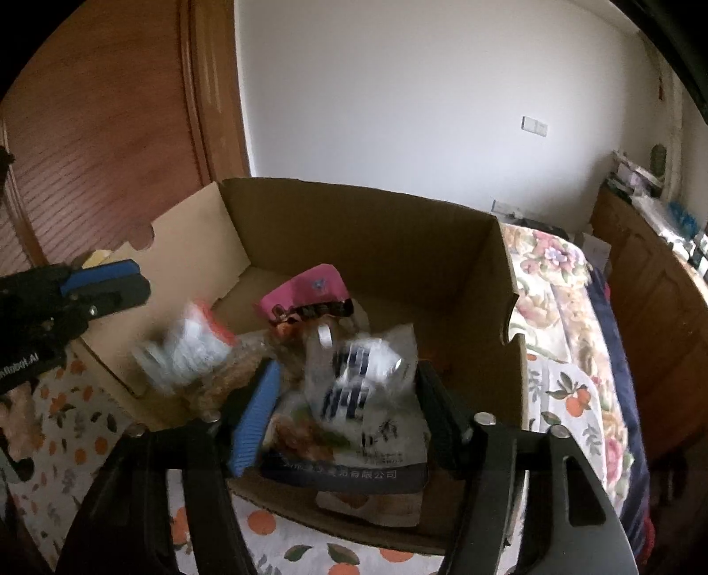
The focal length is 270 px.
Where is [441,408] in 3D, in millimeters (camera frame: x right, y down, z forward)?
(32, 39, 83)

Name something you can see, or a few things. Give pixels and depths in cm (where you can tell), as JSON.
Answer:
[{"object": "wooden wardrobe", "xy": [110, 132]}, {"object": "clear dark-printed snack bag", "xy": [359, 397]}, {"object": "blurred white packet", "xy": [190, 349]}, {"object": "open cardboard box", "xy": [367, 230], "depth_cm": 25.4}, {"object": "pink packet", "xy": [309, 289], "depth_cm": 21.5}]

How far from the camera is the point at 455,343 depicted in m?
0.24

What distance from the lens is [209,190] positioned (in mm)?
269

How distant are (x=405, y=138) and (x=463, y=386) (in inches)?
65.83

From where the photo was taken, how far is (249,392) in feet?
0.29

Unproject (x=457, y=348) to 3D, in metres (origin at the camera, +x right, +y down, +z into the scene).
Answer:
(0.099, 0.049, 0.225)

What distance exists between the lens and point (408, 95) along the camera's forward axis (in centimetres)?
126.2

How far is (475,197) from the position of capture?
1565 millimetres

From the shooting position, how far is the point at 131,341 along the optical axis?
0.20 m

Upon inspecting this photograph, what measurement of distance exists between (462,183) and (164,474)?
72.72 inches

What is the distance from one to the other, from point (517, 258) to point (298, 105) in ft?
5.26

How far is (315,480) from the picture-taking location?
0.271 feet

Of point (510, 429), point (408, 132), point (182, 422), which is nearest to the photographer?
point (510, 429)

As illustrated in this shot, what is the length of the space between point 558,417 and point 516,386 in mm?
175

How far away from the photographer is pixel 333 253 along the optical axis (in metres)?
0.29

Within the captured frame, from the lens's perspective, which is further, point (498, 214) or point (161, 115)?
point (498, 214)

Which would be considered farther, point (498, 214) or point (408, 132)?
point (498, 214)
